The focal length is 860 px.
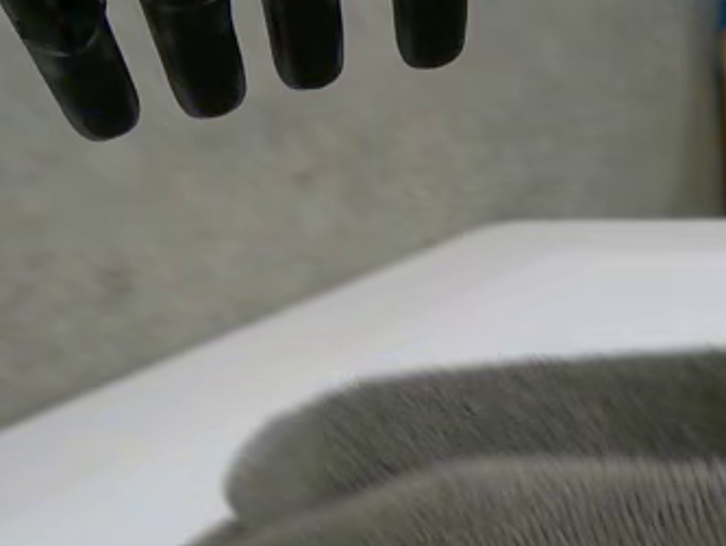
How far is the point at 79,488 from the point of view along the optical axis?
49.4cm

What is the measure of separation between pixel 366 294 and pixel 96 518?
0.376 metres

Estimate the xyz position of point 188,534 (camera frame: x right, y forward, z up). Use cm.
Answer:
(-8.2, 40.6, -12.4)

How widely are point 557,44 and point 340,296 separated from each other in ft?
1.519

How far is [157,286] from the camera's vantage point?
2.340 ft

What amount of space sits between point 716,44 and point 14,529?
3.971 ft

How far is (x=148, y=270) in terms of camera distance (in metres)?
0.708

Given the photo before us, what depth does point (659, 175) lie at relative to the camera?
1.205m

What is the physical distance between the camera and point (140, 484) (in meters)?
0.480

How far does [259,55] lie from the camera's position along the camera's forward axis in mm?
770

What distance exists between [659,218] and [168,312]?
0.775m

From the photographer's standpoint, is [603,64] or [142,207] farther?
[603,64]

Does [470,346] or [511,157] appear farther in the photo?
[511,157]

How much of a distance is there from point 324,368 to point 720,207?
3.143 feet

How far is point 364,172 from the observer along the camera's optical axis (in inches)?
33.46

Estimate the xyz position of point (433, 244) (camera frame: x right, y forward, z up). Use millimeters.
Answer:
(77, 914, 29)

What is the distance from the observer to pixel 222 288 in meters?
0.752

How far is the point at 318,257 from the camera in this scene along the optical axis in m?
0.816

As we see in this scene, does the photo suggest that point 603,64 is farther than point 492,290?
Yes

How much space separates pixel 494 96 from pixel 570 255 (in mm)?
278

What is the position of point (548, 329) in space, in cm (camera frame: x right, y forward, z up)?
(12.9, 58.1, -3.9)
